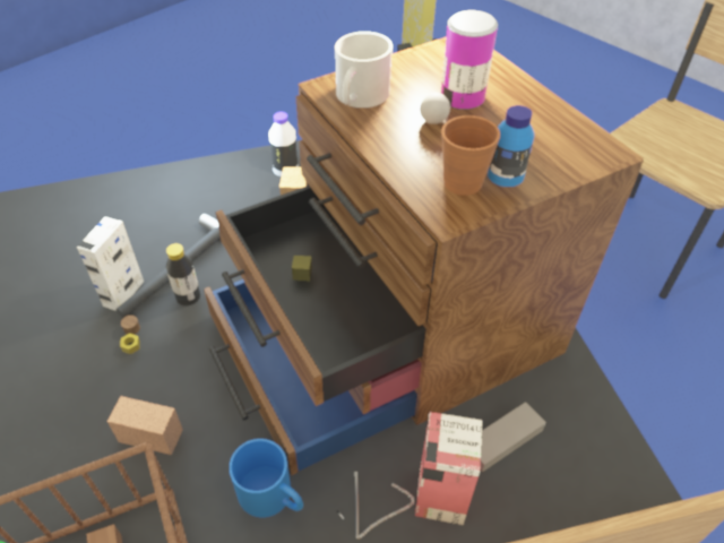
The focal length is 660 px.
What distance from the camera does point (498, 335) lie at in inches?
41.05

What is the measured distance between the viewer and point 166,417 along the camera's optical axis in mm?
1043

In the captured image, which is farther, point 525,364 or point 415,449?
point 525,364

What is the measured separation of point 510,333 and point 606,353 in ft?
4.49

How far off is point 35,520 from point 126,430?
0.608 feet

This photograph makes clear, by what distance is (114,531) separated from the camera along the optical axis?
0.95m

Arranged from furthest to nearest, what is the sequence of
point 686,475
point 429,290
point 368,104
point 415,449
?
point 686,475 → point 415,449 → point 368,104 → point 429,290

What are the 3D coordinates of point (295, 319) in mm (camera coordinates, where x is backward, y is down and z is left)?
(-1039, 76, 105)

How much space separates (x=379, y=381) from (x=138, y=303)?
553 millimetres

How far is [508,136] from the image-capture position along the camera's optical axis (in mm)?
816

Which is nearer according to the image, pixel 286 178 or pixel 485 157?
pixel 485 157

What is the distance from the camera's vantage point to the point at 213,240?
139.0 cm

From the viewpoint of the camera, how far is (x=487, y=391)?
1.17m

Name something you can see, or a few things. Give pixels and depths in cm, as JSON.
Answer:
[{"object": "bottle", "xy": [182, 276], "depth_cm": 122.7}, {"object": "mug", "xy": [260, 474], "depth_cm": 105.2}, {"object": "block", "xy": [301, 268], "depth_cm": 107.3}, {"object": "ball", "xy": [434, 108], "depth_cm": 92.6}]

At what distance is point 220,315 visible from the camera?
1.17m

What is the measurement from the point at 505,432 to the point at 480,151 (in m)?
0.51

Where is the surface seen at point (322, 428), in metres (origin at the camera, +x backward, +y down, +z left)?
(-1.103, 0.263, 0.066)

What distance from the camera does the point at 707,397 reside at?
85.69 inches
